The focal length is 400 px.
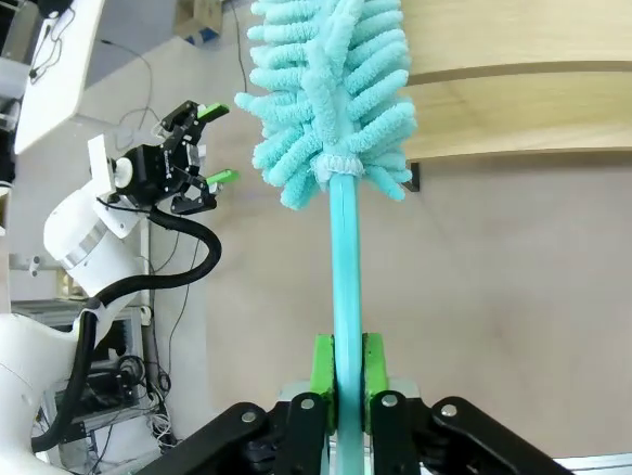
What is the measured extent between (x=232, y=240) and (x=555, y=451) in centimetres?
65.5

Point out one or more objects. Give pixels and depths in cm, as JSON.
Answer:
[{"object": "teal duster", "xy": [330, 92], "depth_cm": 12.3}]

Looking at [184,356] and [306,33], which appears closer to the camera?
[306,33]

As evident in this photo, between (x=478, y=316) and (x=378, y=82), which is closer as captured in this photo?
(x=378, y=82)

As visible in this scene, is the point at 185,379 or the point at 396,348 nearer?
the point at 396,348

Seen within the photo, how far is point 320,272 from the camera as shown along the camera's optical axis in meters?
0.637

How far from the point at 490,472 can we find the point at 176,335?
7.028ft

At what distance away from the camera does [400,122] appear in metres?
0.125

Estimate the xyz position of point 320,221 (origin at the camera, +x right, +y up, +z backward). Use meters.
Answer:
(0.007, 0.026, -0.641)

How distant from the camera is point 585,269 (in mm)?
420

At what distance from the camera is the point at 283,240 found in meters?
0.681

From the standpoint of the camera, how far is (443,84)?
379mm

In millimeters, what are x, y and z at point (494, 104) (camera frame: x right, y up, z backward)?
(175, 131, -347)

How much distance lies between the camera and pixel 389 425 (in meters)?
0.092

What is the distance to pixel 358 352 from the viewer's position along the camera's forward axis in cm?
12.4

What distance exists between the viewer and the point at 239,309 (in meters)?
0.732

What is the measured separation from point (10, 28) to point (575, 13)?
423.4 cm

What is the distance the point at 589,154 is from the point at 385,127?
1.478 feet
